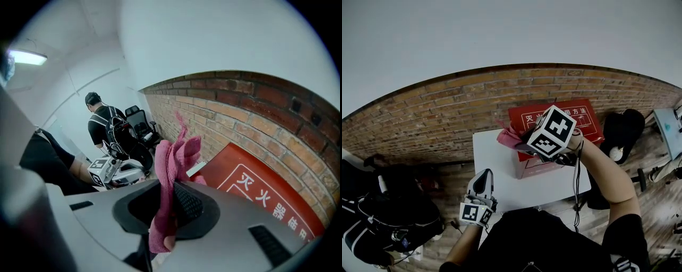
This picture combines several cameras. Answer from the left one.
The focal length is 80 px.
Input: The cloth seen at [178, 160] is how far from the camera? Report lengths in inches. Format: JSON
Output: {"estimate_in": 4.0}
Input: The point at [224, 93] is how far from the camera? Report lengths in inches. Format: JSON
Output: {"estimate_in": 11.3}
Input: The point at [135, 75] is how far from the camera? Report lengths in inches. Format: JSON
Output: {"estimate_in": 43.7}
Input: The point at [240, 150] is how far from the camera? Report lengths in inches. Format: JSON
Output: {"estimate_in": 4.8}
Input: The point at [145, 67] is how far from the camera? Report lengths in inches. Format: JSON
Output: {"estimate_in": 22.8}
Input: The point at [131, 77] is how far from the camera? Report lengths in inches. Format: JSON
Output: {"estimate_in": 59.2}
